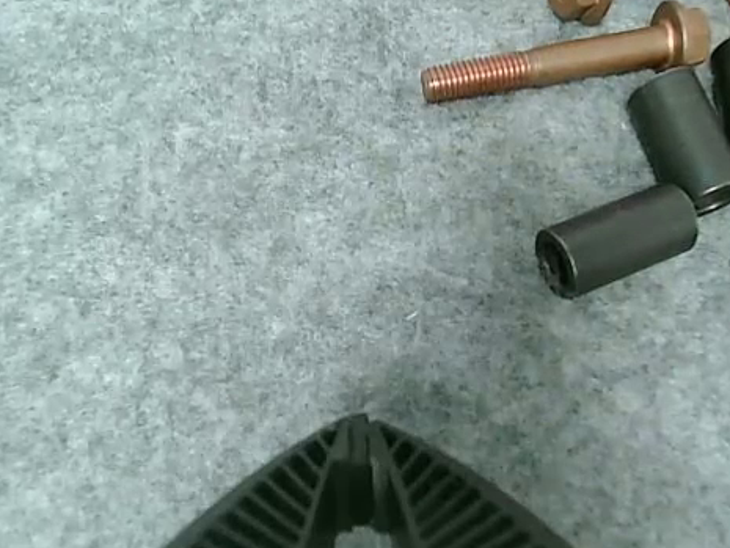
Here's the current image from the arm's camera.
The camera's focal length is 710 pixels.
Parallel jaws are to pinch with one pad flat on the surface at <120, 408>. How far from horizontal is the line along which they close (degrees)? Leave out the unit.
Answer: 90
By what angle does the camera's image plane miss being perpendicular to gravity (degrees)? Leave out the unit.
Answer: 22
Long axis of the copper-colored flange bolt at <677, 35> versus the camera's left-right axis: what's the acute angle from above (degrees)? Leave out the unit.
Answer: 7
